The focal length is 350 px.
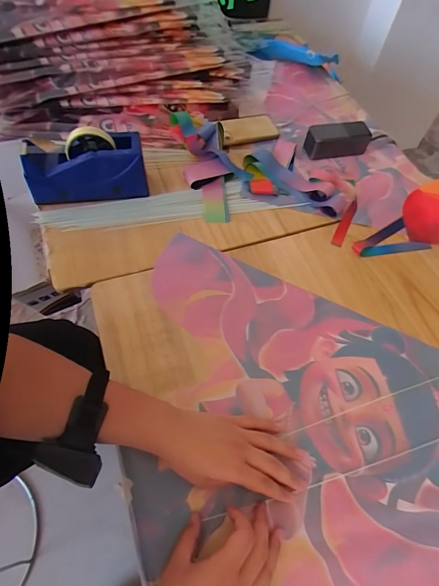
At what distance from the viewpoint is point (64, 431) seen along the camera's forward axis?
38.1 cm

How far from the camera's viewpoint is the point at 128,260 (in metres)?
0.60

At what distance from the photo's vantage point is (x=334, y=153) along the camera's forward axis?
0.75 metres

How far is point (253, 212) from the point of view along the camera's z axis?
0.67 m

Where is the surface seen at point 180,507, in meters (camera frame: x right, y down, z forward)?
(-0.046, 0.257, 0.420)

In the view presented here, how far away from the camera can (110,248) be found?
0.61 metres

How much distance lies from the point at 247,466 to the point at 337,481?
5.11 inches

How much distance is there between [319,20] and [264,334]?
117.9 centimetres

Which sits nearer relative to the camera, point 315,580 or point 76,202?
point 315,580

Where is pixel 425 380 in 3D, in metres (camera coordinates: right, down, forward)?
(0.304, 0.129, 0.518)

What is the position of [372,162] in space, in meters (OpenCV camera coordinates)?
(0.330, -0.280, 0.755)

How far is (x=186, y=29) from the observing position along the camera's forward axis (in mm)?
785

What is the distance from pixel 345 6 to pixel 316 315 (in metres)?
1.22

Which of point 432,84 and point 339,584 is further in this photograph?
point 432,84

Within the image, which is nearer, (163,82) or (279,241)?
(279,241)

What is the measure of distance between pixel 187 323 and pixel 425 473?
1.250ft

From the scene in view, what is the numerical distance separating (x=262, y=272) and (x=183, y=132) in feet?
1.20

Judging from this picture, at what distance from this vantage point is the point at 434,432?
19.05 inches

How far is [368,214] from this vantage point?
677 mm

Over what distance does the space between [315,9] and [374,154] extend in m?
0.72

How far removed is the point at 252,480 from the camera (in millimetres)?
407

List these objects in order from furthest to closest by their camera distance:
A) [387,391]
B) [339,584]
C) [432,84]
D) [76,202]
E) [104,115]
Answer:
[432,84] → [104,115] → [76,202] → [387,391] → [339,584]

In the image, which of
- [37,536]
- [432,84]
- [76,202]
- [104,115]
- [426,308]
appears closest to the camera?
[426,308]
